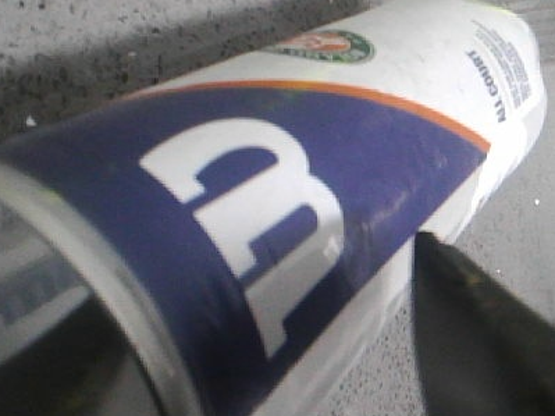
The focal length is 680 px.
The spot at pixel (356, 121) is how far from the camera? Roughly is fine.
5 inches
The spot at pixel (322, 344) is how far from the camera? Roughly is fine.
4 inches
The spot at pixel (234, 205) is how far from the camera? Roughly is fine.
4 inches
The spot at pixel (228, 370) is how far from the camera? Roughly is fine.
4 inches
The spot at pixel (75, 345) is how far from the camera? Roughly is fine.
3 inches
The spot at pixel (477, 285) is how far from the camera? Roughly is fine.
4 inches
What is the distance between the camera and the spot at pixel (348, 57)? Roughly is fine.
6 inches
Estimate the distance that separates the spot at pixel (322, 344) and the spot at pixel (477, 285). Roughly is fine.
1 inch
